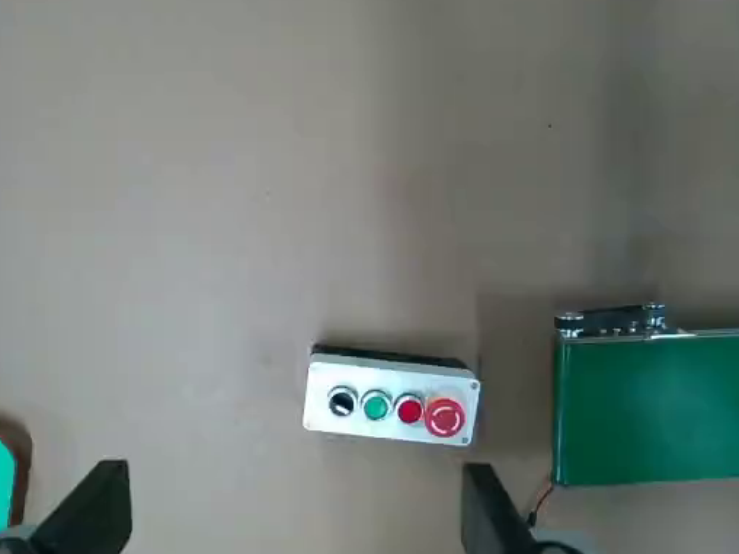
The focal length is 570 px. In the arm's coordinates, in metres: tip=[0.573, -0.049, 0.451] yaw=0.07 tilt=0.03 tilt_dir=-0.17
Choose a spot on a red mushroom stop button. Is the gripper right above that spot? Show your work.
Red mushroom stop button: at (445, 418)
Where the gripper would land: (317, 279)
Offset right in the image ≈ 0.123 m
Offset up in the image ≈ -0.125 m
Image right, in the arm's axes = (cos(yaw), sin(yaw)) = (cos(0.07), sin(0.07)) = (0.998, 0.070)
Image up, in the arm's axes = (-sin(yaw), cos(yaw)) = (-0.070, 0.998)
Move = offset right × image right + offset up × image up = 0.123 × (0.998, 0.070) + (-0.125) × (-0.070, 0.998) = (0.132, -0.116) m
Target = tip + move = (0.573, -0.049) + (0.132, -0.116) = (0.705, -0.165) m
Distance to move = √(0.132² + (-0.116)²) = 0.176 m
Lined up (within 0.02 m)? 0.176 ≥ 0.02, so no
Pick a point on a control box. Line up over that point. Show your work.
Control box: at (364, 393)
Where the gripper would land: (317, 279)
Offset right in the image ≈ 0.046 m
Offset up in the image ≈ -0.105 m
Image right, in the arm's axes = (cos(yaw), sin(yaw)) = (cos(0.07), sin(0.07)) = (0.998, 0.070)
Image up, in the arm's axes = (-sin(yaw), cos(yaw)) = (-0.070, 0.998)
Move = offset right × image right + offset up × image up = 0.046 × (0.998, 0.070) + (-0.105) × (-0.070, 0.998) = (0.053, -0.102) m
Target = tip + move = (0.573, -0.049) + (0.053, -0.102) = (0.626, -0.151) m
Distance to move = √(0.053² + (-0.102)²) = 0.115 m
Lined up to begin with (within 0.02 m)? 0.115 ≥ 0.02, so no
